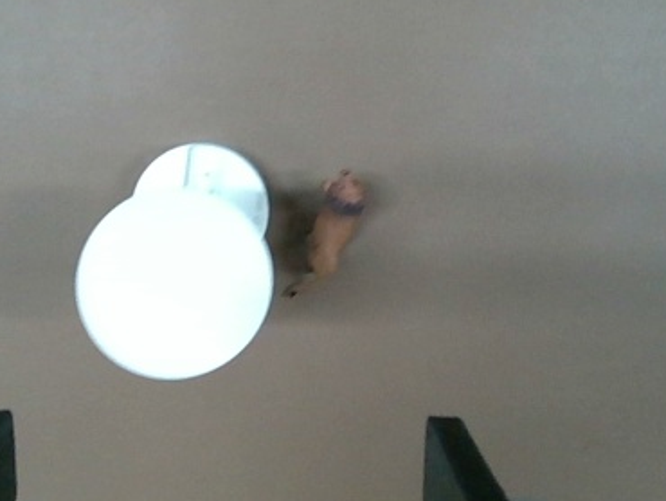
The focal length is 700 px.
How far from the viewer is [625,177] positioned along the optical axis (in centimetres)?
65.7

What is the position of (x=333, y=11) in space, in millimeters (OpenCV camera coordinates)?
(1, -210, 602)

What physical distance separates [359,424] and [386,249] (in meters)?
0.17

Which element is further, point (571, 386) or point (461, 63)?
point (571, 386)

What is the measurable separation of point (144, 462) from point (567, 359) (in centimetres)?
41.2

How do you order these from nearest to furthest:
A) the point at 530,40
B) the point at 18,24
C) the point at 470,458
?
1. the point at 470,458
2. the point at 18,24
3. the point at 530,40

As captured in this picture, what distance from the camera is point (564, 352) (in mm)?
685

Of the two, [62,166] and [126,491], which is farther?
[126,491]

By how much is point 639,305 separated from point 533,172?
163mm

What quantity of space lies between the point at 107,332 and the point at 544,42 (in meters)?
0.45

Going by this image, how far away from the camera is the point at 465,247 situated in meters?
0.66

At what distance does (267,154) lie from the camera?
0.62 m

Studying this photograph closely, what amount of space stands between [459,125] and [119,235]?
13.51 inches

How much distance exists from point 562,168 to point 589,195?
0.04 meters

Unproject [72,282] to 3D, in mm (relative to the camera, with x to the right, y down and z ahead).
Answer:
(-240, 29, 628)

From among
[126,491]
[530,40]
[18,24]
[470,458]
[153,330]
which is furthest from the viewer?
[126,491]

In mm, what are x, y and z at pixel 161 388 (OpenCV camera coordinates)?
(-162, 129, 656)

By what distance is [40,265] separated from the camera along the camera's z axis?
621 millimetres

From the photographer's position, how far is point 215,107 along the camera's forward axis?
608mm

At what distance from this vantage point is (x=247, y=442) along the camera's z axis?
674 mm

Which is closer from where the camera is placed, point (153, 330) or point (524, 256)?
point (153, 330)

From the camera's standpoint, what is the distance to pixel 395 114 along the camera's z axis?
2.052 ft

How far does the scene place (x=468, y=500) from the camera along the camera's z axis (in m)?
0.12
